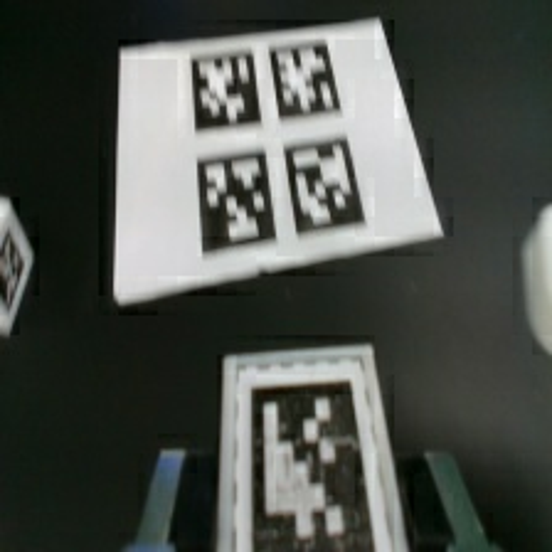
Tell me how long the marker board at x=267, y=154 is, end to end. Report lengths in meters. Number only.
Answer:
0.211
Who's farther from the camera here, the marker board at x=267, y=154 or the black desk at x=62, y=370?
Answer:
marker board
